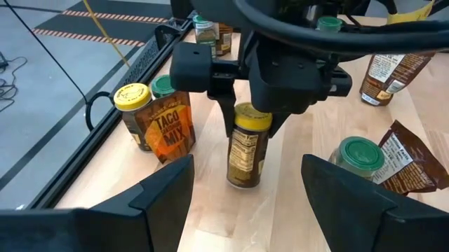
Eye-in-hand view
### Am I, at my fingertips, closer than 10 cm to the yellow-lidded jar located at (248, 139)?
no

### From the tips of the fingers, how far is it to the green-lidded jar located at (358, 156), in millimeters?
approx 178 mm

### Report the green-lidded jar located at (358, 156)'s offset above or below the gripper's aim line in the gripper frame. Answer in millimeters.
The up/down offset of the green-lidded jar located at (358, 156) from the tool axis, in gripper coordinates, is 52 mm down.

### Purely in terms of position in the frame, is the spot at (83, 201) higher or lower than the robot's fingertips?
In the frame, the spot at (83, 201) appears lower than the robot's fingertips.

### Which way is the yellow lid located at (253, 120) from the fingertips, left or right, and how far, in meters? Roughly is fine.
Close to 0.02 m to the right.

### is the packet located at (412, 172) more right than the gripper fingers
yes

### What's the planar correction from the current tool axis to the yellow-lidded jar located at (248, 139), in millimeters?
It's 15 mm to the right and 47 mm down.

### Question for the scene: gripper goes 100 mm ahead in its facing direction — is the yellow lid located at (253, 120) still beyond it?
yes

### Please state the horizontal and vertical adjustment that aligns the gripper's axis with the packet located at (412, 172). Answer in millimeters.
Aligning the claw with the packet located at (412, 172) in the gripper's own frame takes 180 mm to the right and 66 mm down.

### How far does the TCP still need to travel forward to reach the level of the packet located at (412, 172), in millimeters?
Still 106 mm.

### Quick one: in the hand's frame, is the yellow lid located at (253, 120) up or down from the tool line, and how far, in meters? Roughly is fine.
In the gripper's own frame, the vertical correction needed to align with the yellow lid located at (253, 120) is 0.02 m down.

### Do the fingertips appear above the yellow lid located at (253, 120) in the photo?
No.

